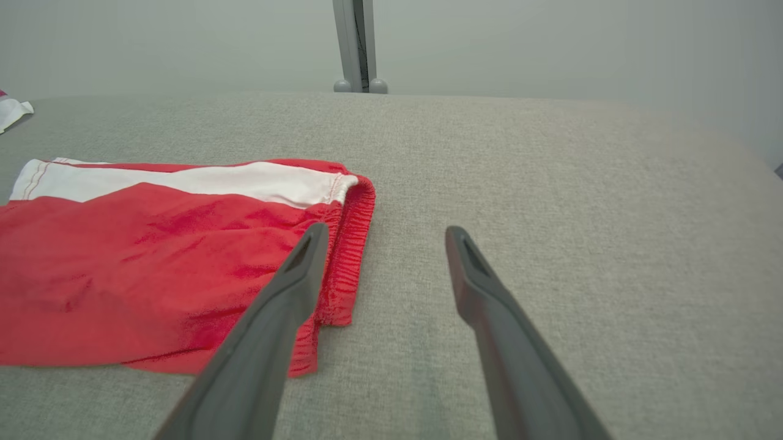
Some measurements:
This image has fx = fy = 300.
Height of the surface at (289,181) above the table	1.1 inches
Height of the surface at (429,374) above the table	0.0 inches
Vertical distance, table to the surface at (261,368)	3.9 inches
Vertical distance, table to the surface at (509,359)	3.7 inches
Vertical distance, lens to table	6.4 inches
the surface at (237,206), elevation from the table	1.0 inches
